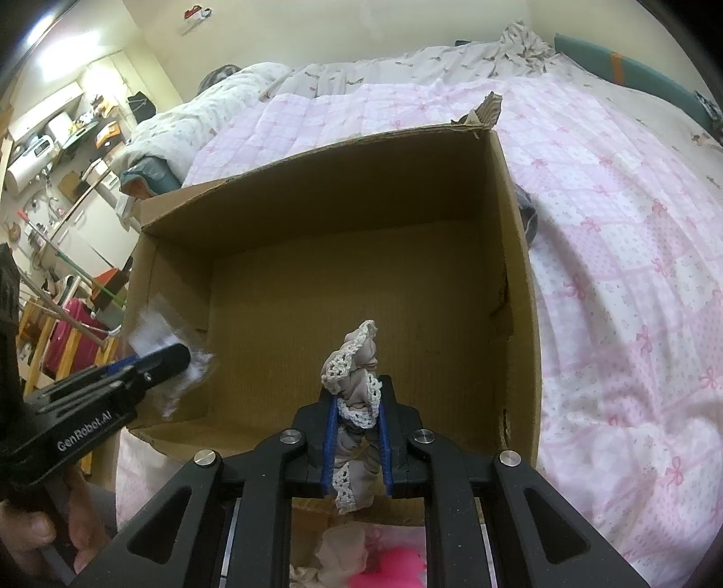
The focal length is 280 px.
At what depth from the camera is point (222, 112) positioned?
21.95 inches

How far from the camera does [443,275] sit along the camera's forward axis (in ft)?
0.66

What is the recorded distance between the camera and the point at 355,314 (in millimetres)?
217

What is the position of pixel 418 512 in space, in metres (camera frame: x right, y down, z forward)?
(0.026, 0.087, 0.097)

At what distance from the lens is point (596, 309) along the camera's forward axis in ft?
0.56

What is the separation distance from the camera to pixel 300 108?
616mm

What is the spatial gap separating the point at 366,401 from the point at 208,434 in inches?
7.02

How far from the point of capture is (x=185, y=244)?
0.23m

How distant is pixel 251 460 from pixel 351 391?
47 mm

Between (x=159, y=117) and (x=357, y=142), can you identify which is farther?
(x=159, y=117)

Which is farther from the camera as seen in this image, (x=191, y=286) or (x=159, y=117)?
(x=159, y=117)

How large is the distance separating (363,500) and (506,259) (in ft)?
0.40

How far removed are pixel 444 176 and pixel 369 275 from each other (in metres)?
0.10

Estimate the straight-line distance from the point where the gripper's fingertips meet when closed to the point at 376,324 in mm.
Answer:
87

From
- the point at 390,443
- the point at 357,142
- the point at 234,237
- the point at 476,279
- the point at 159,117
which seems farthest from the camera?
the point at 159,117

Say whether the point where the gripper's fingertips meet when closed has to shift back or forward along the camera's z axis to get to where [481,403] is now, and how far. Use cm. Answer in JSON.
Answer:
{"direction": "forward", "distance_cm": 4.3}

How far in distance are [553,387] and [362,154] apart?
21.1 centimetres

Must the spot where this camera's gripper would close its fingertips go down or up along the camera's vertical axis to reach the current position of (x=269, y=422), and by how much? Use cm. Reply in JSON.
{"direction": "down", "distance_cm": 5.6}

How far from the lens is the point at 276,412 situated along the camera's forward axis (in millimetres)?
217

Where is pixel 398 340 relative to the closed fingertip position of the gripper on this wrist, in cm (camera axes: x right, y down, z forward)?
(2.7, -1.7, 7.4)

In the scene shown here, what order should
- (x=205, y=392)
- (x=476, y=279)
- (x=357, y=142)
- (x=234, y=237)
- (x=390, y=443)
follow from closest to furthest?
(x=390, y=443) → (x=357, y=142) → (x=476, y=279) → (x=234, y=237) → (x=205, y=392)

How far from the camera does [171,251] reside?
220mm

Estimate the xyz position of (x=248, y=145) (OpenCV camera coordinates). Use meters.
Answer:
(-0.248, -0.375, 0.504)

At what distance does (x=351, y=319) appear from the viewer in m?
0.22

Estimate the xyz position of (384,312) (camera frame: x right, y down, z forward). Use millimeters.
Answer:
(19, -1, 210)

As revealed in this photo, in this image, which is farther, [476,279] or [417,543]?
[476,279]

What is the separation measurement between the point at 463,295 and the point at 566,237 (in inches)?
5.37
